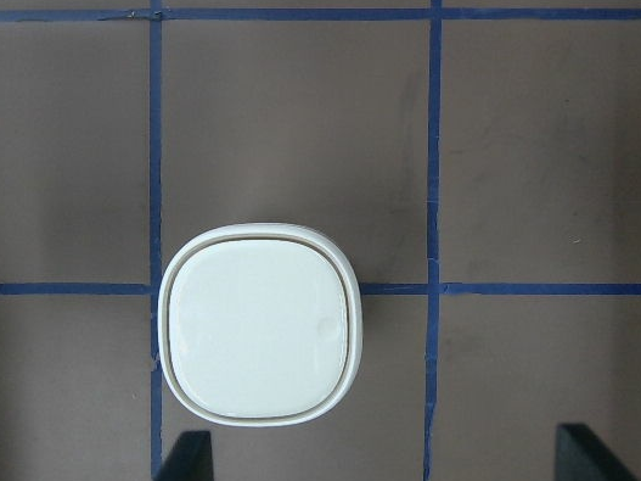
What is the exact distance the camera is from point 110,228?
50.0 centimetres

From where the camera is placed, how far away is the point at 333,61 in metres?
0.48

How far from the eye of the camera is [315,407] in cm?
37.7

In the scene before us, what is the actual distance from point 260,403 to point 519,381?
9.67 inches

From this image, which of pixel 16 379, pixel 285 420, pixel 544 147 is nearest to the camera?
pixel 285 420

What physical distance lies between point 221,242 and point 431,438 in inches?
10.78

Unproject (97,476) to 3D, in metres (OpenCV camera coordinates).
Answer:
(-0.201, 0.214, 0.519)

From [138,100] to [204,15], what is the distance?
0.307 ft

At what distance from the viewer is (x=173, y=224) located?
0.50 metres

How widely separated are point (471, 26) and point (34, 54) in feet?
1.24

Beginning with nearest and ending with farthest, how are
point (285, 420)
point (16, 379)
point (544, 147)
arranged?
point (285, 420)
point (544, 147)
point (16, 379)

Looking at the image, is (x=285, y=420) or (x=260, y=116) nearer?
(x=285, y=420)

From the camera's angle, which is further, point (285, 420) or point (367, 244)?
point (367, 244)

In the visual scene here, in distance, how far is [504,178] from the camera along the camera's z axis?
483 millimetres

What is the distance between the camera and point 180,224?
498 millimetres

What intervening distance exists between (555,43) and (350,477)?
0.42 m

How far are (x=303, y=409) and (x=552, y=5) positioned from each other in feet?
1.28

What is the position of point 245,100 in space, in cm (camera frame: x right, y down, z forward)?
(-6.5, -12.1, 48.8)

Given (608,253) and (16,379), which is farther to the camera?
(16,379)

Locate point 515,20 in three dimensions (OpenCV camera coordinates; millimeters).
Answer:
(167, -189, 473)

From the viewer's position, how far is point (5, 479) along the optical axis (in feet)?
1.72

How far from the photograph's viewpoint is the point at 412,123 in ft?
1.58

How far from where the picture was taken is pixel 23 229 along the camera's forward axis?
503mm
